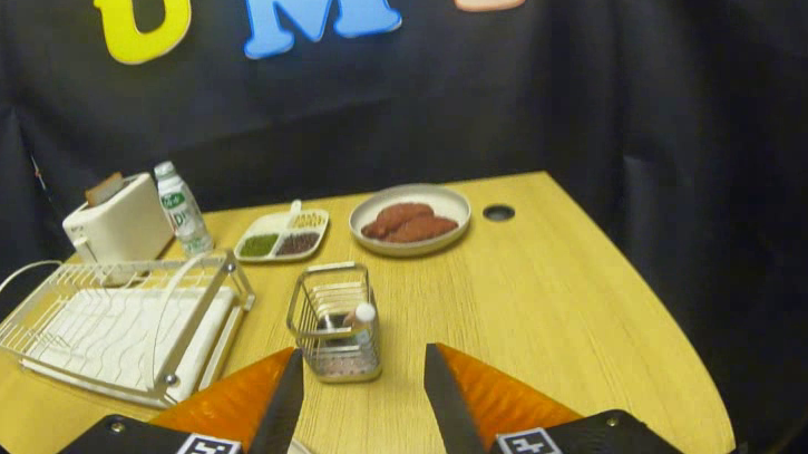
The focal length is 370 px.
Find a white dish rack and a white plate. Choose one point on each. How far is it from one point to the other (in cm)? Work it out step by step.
White dish rack: pixel (125, 325), depth ~ 42.5 cm
White plate: pixel (447, 202), depth ~ 62.2 cm
Difference in the image plane ~ 53.6 cm
Depth difference = 62.2 - 42.5 = 19.7 cm
Total distance = sqrt(difference in the image plane**2 + depth difference**2) = sqrt(53.6**2 + 19.7**2) = 57.1 cm
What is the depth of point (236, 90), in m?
0.709
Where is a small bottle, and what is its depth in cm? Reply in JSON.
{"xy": [179, 204], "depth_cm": 56.1}
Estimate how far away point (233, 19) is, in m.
0.634
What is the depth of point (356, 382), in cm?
31.5
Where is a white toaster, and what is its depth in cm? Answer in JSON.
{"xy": [119, 230], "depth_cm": 52.0}
